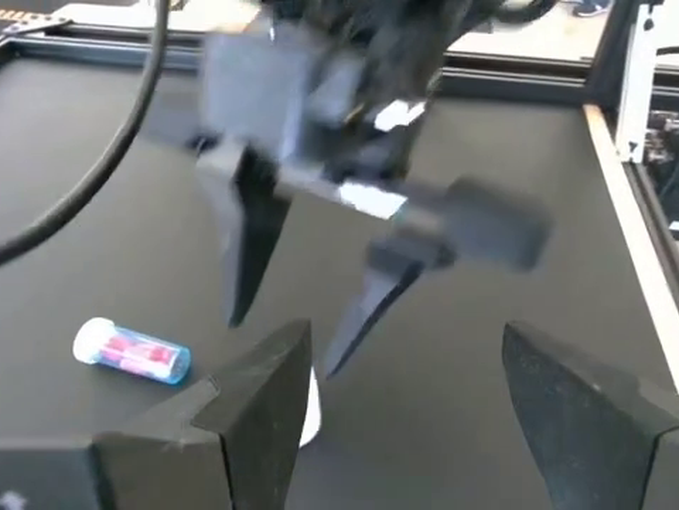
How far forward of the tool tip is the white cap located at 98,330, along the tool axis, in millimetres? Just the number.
146
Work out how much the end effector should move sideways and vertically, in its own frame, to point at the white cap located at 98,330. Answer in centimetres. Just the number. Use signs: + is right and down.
-17.3, 7.9
